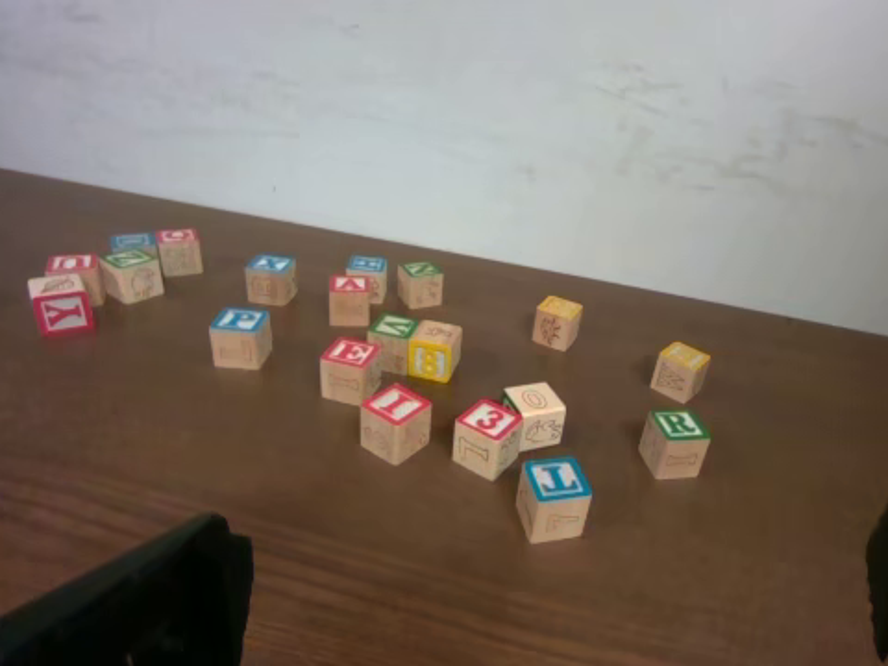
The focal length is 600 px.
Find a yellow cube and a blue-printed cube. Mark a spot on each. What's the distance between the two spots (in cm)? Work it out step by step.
Yellow cube: pixel (435, 343), depth: about 42.0 cm
Blue-printed cube: pixel (243, 333), depth: about 39.6 cm
Gap in the image plane: about 12.4 cm
Depth gap = 42.0 - 39.6 = 2.4 cm
Total distance = sqrt(gap in the image plane^2 + depth gap^2) = sqrt(12.4^2 + 2.4^2) = 12.6 cm
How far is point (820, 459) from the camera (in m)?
0.42
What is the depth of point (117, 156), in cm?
64.6
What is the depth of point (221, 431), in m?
0.36
